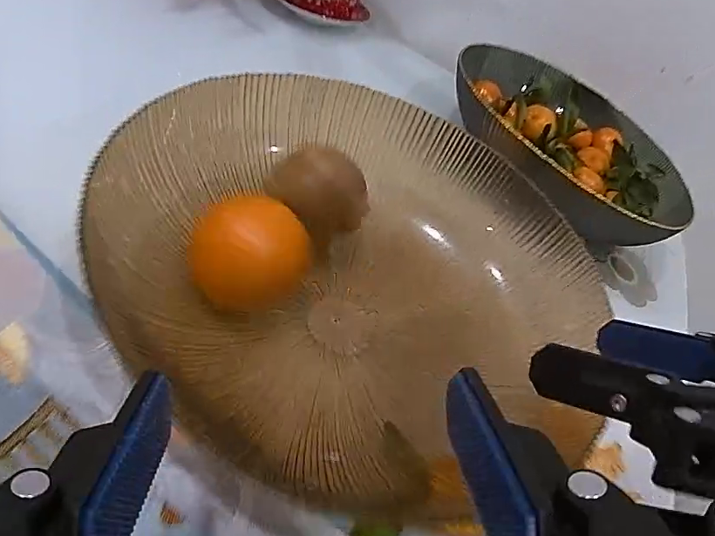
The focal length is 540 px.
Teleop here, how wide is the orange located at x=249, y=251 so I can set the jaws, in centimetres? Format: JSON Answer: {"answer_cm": 5.7}
